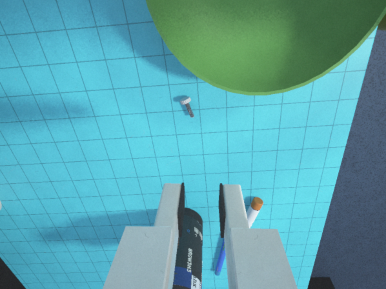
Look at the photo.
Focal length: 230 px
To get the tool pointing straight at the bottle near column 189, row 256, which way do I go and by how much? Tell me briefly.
Just 0.6 inches to the left and 6.4 inches down.
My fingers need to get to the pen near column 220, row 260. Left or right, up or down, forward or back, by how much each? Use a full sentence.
That's 1.2 inches to the right, 10.6 inches down and 5.2 inches forward.
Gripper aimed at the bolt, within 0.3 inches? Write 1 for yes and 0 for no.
0
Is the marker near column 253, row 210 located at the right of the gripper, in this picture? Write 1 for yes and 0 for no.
1
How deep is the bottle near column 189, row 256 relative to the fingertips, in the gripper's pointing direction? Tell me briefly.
Around 2.6 inches forward.
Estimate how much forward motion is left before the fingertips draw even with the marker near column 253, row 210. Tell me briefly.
5.0 inches forward.
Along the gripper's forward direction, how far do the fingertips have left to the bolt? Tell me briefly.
Estimated 5.2 inches.
